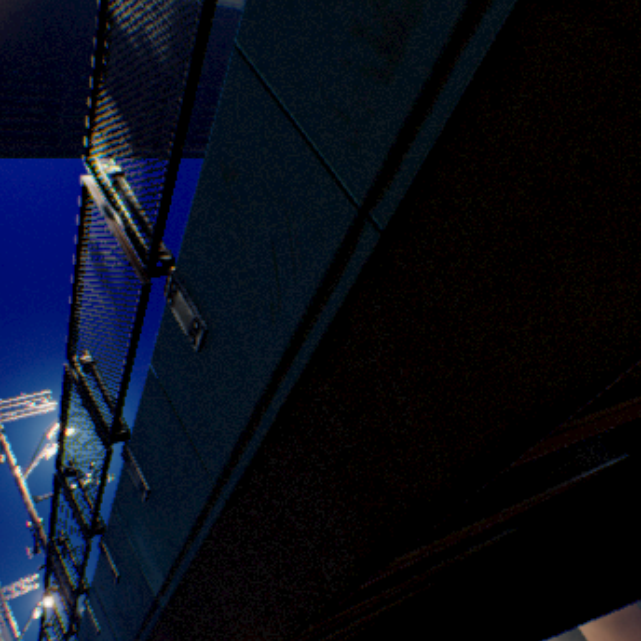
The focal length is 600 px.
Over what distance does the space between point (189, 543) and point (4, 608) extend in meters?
27.5

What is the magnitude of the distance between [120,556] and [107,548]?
1.54 ft

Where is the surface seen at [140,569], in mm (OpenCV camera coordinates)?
(-2078, 2921, 6810)

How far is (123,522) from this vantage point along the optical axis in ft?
22.7

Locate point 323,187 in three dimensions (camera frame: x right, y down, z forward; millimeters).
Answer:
(26, -623, 2988)

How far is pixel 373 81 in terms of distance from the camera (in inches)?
103

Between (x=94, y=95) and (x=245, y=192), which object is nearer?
(x=245, y=192)

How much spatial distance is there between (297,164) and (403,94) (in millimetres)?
782

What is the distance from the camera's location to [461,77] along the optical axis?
90.2 inches

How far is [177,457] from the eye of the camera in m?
5.18

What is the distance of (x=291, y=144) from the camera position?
123 inches

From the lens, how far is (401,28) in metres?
2.45

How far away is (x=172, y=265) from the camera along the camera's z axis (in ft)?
15.2

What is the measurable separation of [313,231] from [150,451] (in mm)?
3494

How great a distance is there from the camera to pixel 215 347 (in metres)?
4.22

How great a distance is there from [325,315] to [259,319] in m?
0.62

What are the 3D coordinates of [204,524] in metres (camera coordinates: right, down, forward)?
(-1.00, 1.79, 5.10)

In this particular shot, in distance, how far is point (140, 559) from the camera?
673 cm

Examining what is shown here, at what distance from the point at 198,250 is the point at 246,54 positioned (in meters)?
1.30
